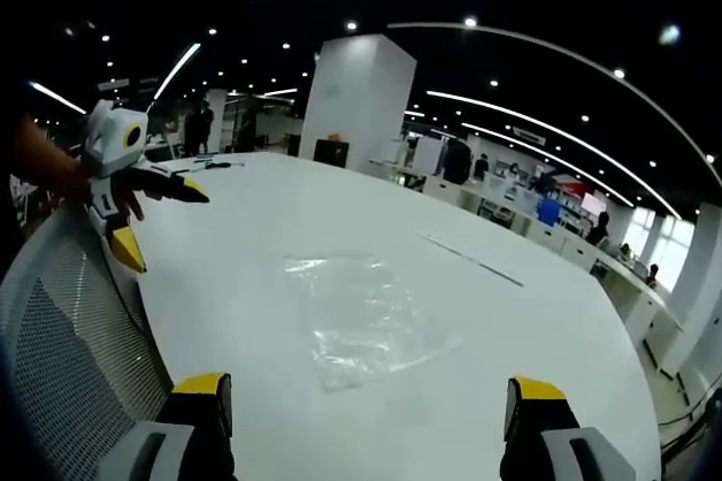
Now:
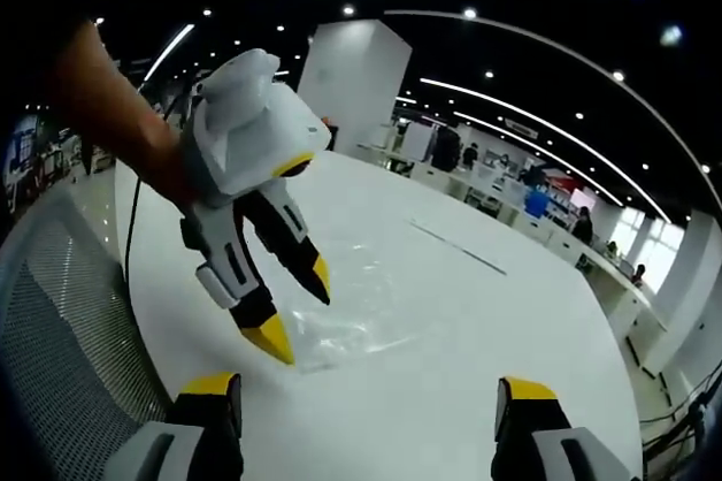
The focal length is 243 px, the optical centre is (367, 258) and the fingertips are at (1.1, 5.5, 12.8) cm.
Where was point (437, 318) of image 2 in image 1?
[456, 332]
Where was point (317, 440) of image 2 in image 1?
[341, 454]
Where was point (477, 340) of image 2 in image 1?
[494, 352]
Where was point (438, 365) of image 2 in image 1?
[457, 379]
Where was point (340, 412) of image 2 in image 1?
[364, 428]
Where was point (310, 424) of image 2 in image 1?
[335, 439]
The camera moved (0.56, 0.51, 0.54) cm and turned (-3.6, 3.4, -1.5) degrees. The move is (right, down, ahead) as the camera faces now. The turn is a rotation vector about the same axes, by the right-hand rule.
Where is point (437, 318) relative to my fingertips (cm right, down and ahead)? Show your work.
In image 1: (456, 332)
Lens distortion: small
Corrected for the turn = (456, 332) rotated by (3.6, -3.4, 1.5) degrees = (437, 316)
Parallax in y = 316 - 318 = -2 px, too small to triangulate
Estimated depth: about 31.2 cm
Right of the camera: about 9.5 cm
Down from the camera: about 8.1 cm
Offset = (right, down, depth) - fingertips = (9.5, 8.1, 31.2) - (1.1, 5.5, 12.8) = (8.4, 2.6, 18.4) cm
Between the fingers? no
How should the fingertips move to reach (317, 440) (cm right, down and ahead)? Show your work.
In image 1: (341, 454)
Lens distortion: too large to triangulate
Estimated depth: about 14.3 cm
Right of the camera: about -3.7 cm
Down from the camera: about 13.7 cm
Offset = (right, down, depth) - fingertips = (-3.7, 13.7, 14.3) - (1.1, 5.5, 12.8) = (-4.8, 8.2, 1.5) cm
Between the fingers? no
